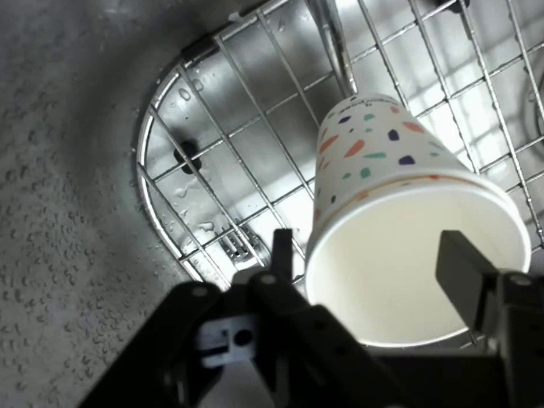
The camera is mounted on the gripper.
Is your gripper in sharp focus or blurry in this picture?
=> Blurry
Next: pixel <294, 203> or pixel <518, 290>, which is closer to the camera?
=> pixel <518, 290>
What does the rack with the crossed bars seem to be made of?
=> Metal wire
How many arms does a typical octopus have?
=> Eight arms
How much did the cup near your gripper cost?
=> I can't tell from the photo.
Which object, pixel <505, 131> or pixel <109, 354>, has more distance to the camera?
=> pixel <505, 131>
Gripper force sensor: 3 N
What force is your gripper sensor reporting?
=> My gripper force sensor reports 3 N.
